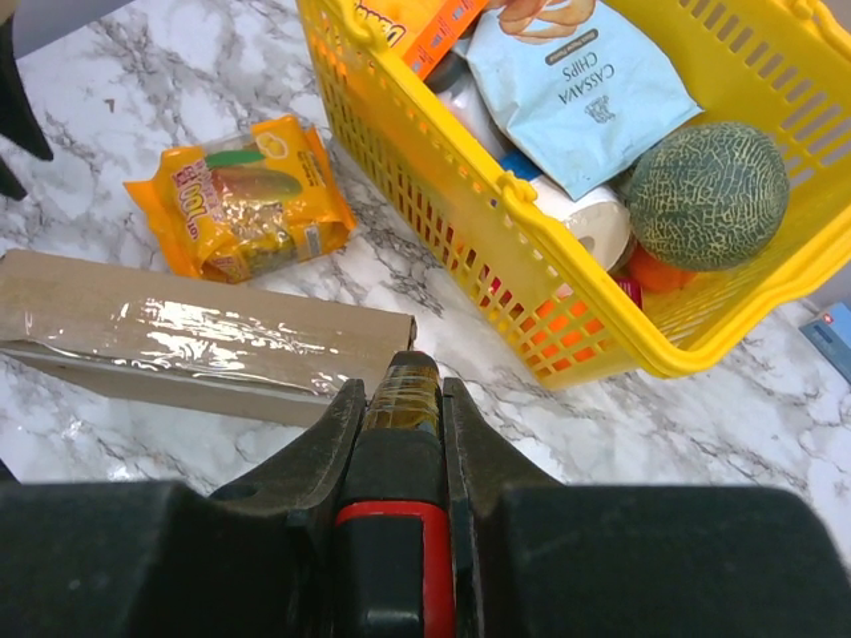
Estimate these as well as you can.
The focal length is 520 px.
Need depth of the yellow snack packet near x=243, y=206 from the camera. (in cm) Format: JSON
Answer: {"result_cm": 47.5}
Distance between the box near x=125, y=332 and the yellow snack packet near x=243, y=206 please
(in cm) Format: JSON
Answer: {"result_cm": 20.2}
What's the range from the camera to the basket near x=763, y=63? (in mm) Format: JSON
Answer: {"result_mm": 441}
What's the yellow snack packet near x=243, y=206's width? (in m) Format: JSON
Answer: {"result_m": 0.175}
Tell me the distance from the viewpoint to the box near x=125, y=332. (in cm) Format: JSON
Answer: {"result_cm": 30.8}
